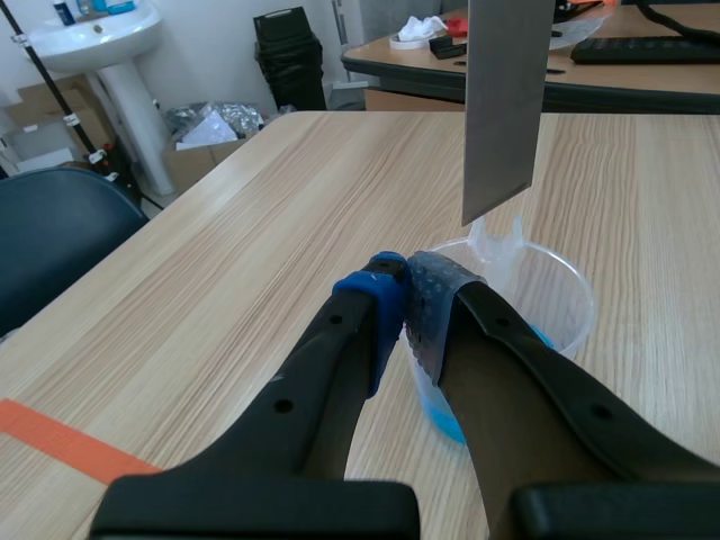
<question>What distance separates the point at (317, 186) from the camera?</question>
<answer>49.9 cm</answer>
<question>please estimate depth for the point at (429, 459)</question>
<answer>24.3 cm</answer>
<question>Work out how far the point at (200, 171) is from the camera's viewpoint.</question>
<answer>207.4 cm</answer>
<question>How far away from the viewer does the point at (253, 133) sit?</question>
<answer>209.2 cm</answer>
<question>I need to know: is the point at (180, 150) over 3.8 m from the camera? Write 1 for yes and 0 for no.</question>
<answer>0</answer>
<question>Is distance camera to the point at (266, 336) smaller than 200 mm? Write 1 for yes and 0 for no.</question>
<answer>0</answer>
